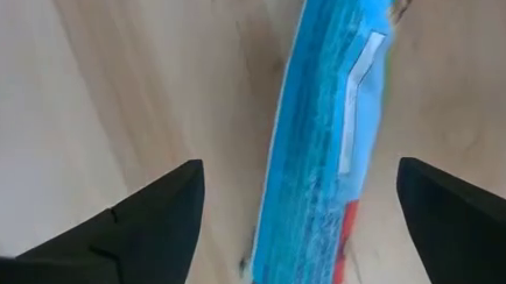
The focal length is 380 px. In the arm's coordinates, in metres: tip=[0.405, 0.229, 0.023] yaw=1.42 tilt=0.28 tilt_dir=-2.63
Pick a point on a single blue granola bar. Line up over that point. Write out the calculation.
Single blue granola bar: pixel (329, 116)
Where the gripper would land: (313, 170)
Offset right in the image ≈ 0.005 m
Offset up in the image ≈ 0.017 m
Image right, in the arm's axes = (cos(yaw), sin(yaw)) = (cos(1.42), sin(1.42)) = (0.150, 0.989)
Image up, in the arm's axes = (-sin(yaw), cos(yaw)) = (-0.989, 0.150)
Move = offset right × image right + offset up × image up = 0.005 × (0.150, 0.989) + 0.017 × (-0.989, 0.150) = (-0.016, 0.007) m
Target = tip + move = (0.405, 0.229) + (-0.016, 0.007) = (0.389, 0.236) m
Length of the move = √((-0.016)² + 0.007²) = 0.017 m
Lined up before moving (within 0.02 m)? 0.017 < 0.02, so yes
